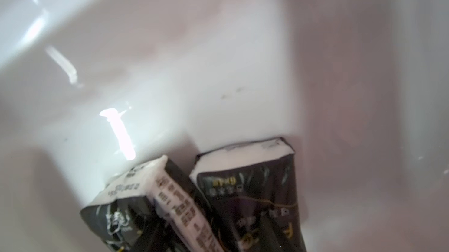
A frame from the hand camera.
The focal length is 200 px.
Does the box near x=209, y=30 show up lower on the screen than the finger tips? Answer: nope
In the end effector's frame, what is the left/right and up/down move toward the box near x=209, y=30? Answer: 0.002 m to the left, 0.078 m up
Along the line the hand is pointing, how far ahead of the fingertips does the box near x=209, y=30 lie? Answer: 0.036 m
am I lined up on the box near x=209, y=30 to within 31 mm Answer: nope
